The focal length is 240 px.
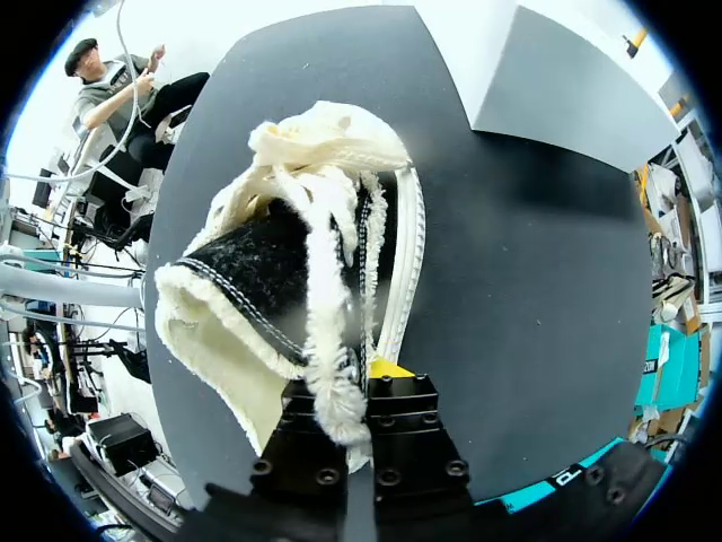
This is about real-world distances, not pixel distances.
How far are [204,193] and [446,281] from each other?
254 millimetres

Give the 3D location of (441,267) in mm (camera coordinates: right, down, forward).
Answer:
(59, -2, 171)

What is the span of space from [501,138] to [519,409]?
0.823ft

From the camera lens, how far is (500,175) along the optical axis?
173 millimetres

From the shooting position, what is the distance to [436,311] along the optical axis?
167 millimetres

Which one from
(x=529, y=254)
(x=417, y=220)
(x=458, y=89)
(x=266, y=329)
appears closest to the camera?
(x=266, y=329)

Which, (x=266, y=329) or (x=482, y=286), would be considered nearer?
(x=266, y=329)

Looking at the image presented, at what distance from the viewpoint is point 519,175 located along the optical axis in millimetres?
171

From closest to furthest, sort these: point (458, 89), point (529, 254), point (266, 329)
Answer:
point (266, 329) → point (529, 254) → point (458, 89)

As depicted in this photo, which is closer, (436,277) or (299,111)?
(436,277)

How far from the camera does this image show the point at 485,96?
0.136m

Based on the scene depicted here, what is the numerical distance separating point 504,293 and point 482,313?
0.025m

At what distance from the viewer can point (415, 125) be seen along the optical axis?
0.188 meters

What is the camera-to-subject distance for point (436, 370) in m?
0.161

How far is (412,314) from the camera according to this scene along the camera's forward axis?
169 millimetres

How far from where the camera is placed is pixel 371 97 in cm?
19.8

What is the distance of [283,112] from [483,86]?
0.202m

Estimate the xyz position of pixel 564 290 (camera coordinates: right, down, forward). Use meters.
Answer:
(0.179, 0.019, 0.152)

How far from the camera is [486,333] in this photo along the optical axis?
15.9 cm

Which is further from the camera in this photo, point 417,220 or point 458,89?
point 458,89

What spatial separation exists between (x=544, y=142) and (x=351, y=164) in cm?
22.1

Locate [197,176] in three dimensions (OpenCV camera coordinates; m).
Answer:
(-0.192, -0.108, 0.214)

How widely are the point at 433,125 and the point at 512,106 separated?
0.080m
